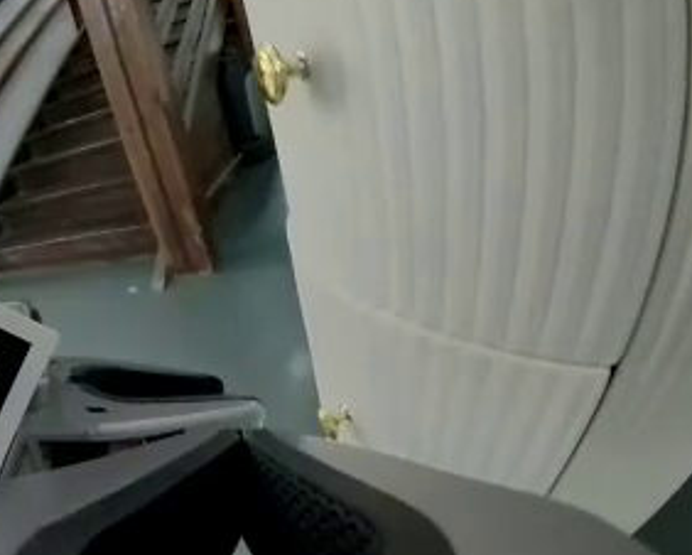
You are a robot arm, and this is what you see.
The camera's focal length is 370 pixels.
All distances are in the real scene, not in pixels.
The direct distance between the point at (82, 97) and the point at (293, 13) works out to 2.35 m.
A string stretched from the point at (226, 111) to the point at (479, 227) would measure 2.23 m.
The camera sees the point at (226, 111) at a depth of 2.00 m.
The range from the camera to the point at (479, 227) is 0.13 m.
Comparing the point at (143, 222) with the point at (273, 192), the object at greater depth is the point at (273, 192).
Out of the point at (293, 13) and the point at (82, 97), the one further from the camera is the point at (82, 97).
